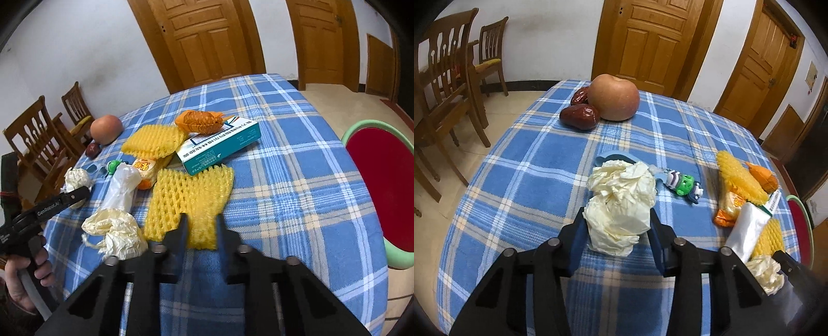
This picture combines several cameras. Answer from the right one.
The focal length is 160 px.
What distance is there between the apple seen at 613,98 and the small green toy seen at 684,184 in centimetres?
Roughly 13.3cm in a straight line.

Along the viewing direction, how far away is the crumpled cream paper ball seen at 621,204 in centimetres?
About 9.5cm from the camera.

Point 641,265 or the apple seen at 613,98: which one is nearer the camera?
Point 641,265 is in front.

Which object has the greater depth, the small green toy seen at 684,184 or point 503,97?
Point 503,97 is deeper.

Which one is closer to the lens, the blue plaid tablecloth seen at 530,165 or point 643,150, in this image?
Closer: the blue plaid tablecloth seen at 530,165

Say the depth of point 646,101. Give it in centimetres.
About 29.1cm.

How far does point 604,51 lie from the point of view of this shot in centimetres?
118.3cm, roughly.

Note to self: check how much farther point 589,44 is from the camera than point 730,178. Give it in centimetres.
That's about 89.8cm.

